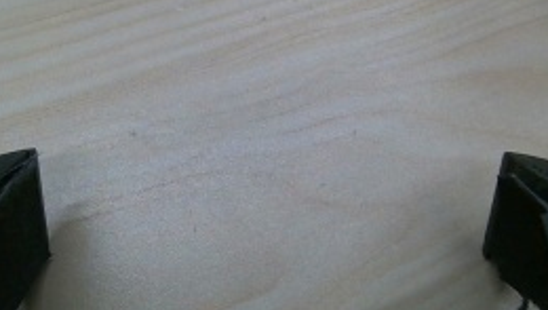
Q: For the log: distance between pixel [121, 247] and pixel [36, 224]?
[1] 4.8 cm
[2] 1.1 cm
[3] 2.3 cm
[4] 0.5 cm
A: 3
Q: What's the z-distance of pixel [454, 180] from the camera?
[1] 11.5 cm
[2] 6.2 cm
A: 1
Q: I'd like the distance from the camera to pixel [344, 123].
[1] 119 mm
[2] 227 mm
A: 1
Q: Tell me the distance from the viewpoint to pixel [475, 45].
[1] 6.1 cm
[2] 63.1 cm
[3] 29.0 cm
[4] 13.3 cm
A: 4
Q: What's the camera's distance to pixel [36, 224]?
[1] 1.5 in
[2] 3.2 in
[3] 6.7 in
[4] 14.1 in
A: 2
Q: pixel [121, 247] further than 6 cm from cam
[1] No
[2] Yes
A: 2
